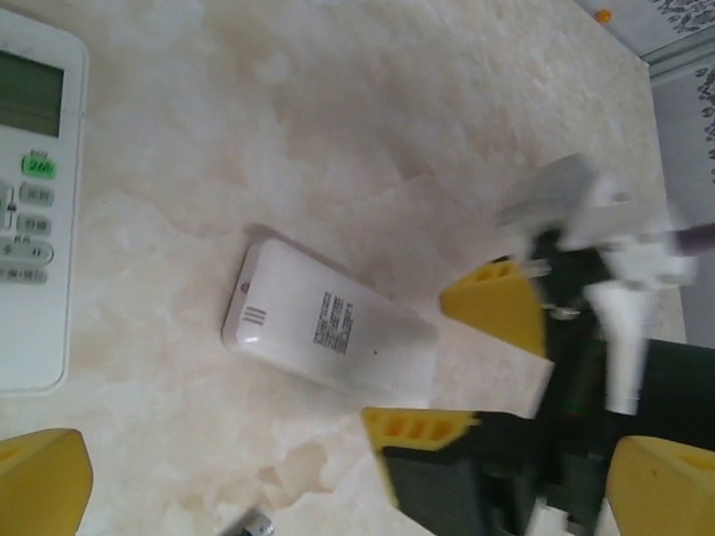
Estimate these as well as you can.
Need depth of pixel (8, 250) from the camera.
167 millimeters

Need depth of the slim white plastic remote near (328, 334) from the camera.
251 millimeters

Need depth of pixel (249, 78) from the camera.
262 millimeters

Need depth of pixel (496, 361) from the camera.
370 millimeters

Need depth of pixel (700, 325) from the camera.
699 millimeters

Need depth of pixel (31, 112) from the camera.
178 millimeters

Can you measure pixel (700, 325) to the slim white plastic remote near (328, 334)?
650 millimeters

